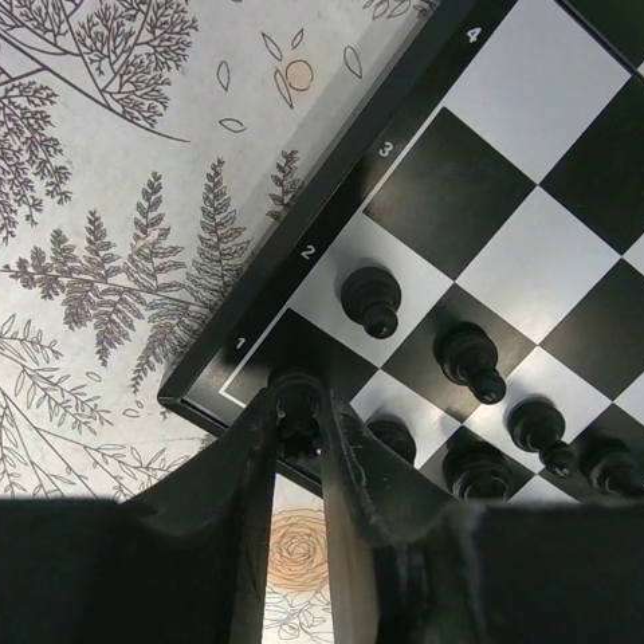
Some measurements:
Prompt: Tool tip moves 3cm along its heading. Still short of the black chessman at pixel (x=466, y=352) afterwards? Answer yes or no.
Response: No

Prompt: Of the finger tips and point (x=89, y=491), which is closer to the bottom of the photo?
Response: Point (x=89, y=491)

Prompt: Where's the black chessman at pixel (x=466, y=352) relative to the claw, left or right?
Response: Right

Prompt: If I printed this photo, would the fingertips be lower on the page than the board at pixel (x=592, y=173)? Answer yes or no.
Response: Yes

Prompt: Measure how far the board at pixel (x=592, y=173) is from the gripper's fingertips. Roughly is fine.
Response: 4in

